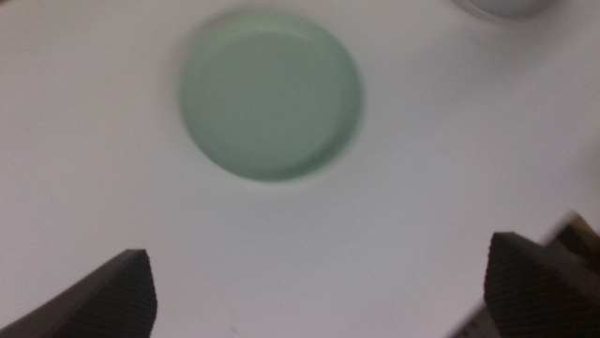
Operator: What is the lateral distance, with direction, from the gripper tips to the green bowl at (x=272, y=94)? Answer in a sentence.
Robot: The horizontal offset in the image from the tool tip to the green bowl at (x=272, y=94) is 3.2 centimetres left.
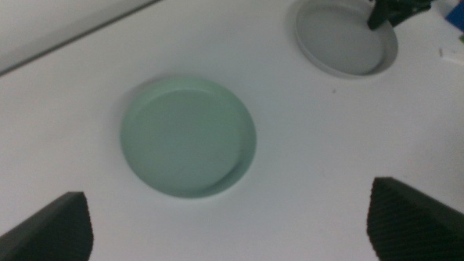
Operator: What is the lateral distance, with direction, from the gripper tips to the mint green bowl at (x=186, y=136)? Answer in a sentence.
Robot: The horizontal offset in the image from the tool tip to the mint green bowl at (x=186, y=136) is 4.2 centimetres left.
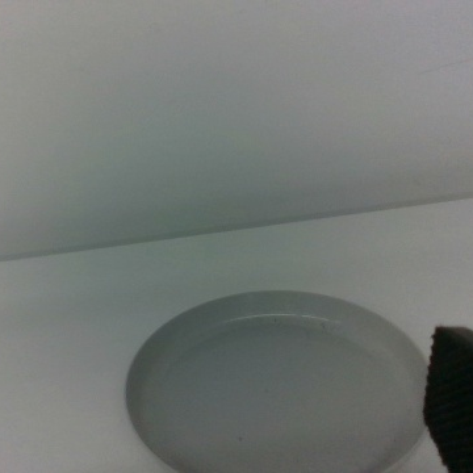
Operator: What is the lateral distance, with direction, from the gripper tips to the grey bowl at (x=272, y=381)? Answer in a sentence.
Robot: The horizontal offset in the image from the tool tip to the grey bowl at (x=272, y=381) is 6.1 centimetres right.
